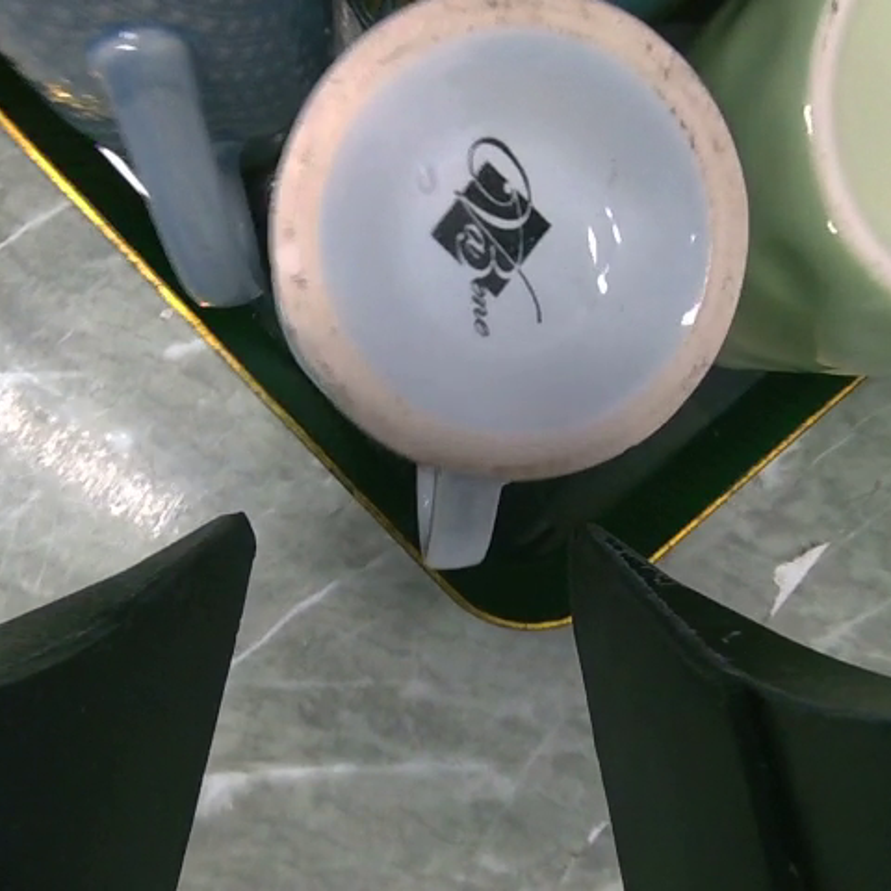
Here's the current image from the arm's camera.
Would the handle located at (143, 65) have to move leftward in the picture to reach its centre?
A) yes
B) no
B) no
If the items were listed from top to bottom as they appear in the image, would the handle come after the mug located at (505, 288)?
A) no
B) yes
A) no
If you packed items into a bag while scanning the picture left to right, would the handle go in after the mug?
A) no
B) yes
A) no
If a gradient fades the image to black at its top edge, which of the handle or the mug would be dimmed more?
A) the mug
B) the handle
B) the handle
